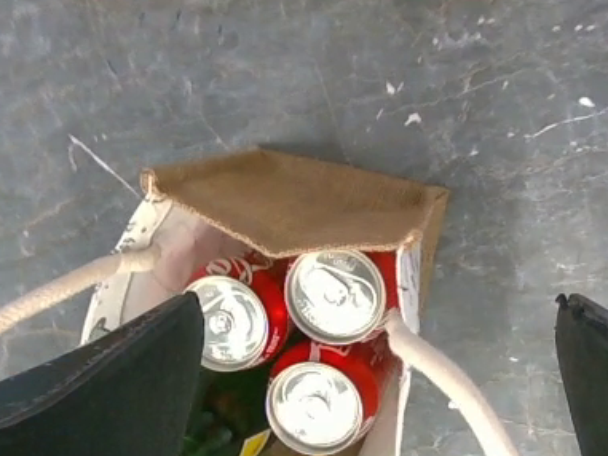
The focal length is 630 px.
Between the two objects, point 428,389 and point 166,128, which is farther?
point 166,128

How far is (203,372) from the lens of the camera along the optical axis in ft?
1.24

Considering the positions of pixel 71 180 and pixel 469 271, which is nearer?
pixel 469 271

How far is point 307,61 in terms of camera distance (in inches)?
16.85

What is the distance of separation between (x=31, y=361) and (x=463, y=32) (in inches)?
16.52

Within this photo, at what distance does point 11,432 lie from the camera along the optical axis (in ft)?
0.26

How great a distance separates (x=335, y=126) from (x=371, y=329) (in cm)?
16.3

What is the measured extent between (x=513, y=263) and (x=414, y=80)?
139mm

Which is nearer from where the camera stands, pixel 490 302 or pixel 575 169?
pixel 575 169

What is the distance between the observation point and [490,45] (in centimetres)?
39.2

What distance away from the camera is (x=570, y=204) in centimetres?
39.1

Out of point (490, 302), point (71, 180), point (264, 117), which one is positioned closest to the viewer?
point (490, 302)

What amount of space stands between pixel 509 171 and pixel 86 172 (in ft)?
1.01

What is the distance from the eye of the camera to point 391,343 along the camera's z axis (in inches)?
9.79

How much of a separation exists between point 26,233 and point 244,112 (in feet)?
0.67

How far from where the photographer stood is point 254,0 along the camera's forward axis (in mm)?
432

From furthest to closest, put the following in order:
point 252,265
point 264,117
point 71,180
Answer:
point 71,180 > point 264,117 > point 252,265

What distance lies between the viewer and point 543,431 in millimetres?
417

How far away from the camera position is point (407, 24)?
405 mm

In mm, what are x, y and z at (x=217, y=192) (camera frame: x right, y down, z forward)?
(-44, -18, 332)

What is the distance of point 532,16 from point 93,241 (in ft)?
1.16

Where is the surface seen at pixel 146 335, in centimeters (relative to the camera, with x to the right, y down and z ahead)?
(-2.9, 2.0, 11.9)

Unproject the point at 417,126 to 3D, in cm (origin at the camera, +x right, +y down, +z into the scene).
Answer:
(7.6, -6.8, 41.3)
